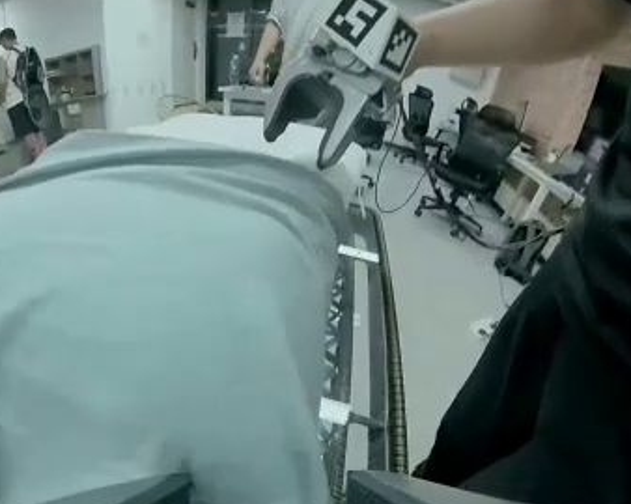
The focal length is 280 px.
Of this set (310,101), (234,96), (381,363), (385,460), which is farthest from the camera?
(234,96)

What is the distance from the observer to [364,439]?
216mm

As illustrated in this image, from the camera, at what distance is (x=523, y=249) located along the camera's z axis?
193.3 centimetres

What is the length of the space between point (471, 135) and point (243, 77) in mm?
1988

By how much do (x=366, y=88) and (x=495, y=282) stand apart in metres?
2.034

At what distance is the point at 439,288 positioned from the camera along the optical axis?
1.685m

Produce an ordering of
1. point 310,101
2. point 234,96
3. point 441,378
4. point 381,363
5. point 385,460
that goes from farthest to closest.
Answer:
point 234,96, point 441,378, point 310,101, point 381,363, point 385,460

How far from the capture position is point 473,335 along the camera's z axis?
54.76 inches

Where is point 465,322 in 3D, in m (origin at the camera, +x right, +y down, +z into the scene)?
(0.849, 0.349, 1.472)

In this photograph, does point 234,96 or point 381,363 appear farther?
point 234,96

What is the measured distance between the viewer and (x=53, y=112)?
2.730m

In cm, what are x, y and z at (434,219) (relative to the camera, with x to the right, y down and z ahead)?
(107.6, -32.8, 259.7)

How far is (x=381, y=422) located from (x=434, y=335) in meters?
1.254

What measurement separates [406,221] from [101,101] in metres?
3.746

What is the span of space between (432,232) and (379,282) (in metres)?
2.136

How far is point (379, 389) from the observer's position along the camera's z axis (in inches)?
9.99

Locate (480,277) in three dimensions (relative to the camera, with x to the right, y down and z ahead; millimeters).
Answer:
(1176, 127, 1911)

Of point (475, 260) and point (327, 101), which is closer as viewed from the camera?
point (327, 101)

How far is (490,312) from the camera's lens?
1.589m

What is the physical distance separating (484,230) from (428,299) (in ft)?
5.089

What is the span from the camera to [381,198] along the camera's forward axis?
2739 millimetres

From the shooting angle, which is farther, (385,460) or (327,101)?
(327,101)

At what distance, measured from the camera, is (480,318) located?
1.531 metres
